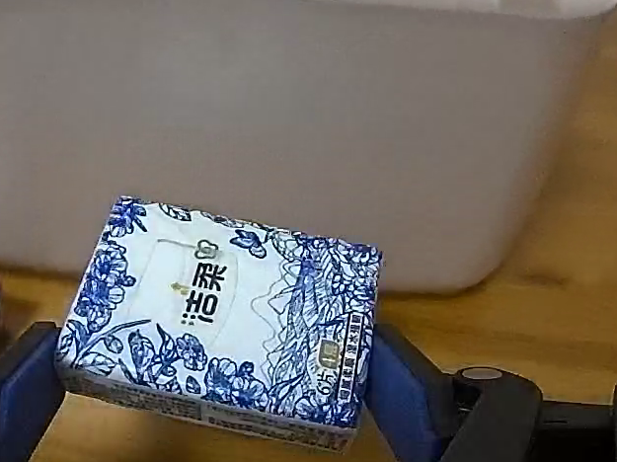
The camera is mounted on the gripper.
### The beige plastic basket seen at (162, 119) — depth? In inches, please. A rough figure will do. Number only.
7

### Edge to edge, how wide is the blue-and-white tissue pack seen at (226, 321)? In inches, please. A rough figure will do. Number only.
2

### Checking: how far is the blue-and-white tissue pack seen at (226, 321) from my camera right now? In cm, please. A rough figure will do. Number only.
14

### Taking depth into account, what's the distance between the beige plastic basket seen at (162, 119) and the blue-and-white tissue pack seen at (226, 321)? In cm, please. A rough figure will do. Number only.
7

